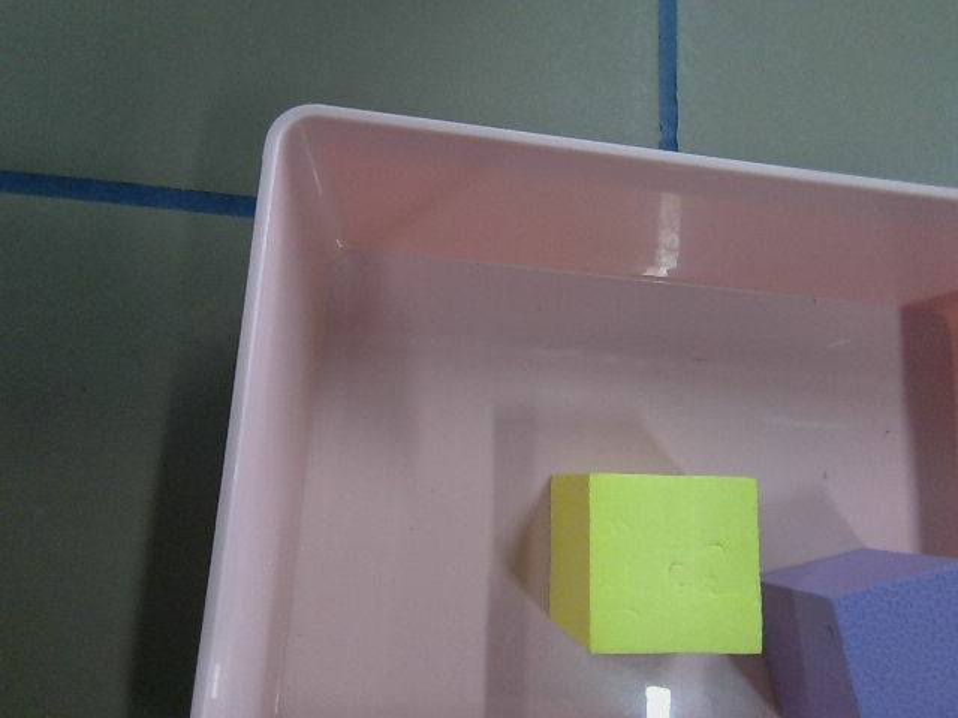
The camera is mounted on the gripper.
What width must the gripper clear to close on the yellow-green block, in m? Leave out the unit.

0.080

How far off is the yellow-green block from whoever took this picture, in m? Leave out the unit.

0.247

